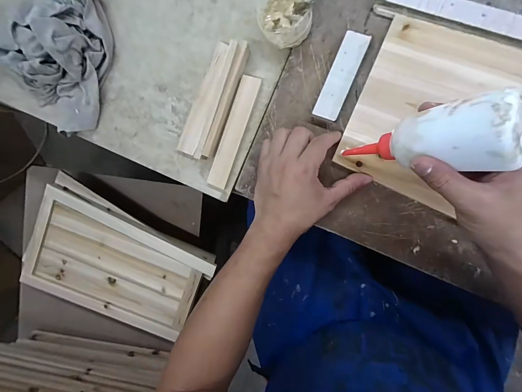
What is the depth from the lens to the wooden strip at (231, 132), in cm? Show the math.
Opposite edges: (252, 76), (215, 187)
Real span parallel to the image plane ~ 16.1 cm
Apparent span = sqrt((252 - 215)**2 + (187 - 76)**2) = 117 px
Focal length ~ 270 px
Depth = focal length * real span / apparent span = 270 * 16.1 / 117 = 37.2 cm
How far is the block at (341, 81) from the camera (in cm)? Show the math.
Opposite edges: (360, 33), (322, 118)
Real span parallel to the image plane ~ 12.1 cm
Apparent span = sqrt((360 - 322)**2 + (118 - 33)**2) = 93 px
Depth = focal length * real span / apparent span = 270 * 12.1 / 93 = 35.1 cm
